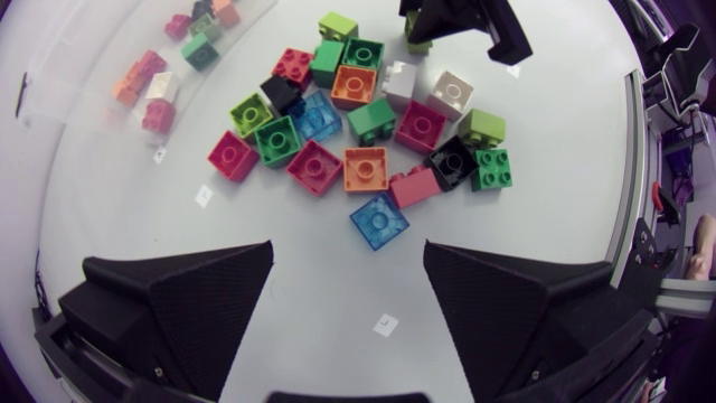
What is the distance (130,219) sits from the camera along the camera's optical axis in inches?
8.47

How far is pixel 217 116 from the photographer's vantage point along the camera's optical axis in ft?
0.730

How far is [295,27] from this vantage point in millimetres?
232

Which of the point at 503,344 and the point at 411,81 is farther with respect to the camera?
the point at 411,81

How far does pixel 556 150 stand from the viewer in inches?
7.70

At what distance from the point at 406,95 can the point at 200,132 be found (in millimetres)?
197

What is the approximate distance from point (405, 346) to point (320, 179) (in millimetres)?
161

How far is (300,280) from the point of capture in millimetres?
196

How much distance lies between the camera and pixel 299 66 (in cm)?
19.8

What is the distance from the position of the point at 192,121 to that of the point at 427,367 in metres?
0.332

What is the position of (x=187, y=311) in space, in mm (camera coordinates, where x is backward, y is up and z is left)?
(-48, -32, 40)

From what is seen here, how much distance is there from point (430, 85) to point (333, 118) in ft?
0.315

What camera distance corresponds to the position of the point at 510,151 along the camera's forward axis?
0.199 m

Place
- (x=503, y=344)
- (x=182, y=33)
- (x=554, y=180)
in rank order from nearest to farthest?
(x=503, y=344)
(x=182, y=33)
(x=554, y=180)

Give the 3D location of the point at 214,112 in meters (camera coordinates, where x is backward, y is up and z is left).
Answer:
(-0.224, 0.071, 0.134)

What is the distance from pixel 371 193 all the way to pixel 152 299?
0.176 metres

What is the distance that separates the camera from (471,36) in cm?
21.9

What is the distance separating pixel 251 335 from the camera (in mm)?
190

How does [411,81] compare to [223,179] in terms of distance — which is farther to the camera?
[223,179]

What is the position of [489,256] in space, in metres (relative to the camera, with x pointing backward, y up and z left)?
(-0.070, -0.024, -0.046)

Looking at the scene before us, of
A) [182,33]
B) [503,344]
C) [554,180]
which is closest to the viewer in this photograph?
[503,344]

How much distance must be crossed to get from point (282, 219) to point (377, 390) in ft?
0.597

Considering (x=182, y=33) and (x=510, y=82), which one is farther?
(x=510, y=82)
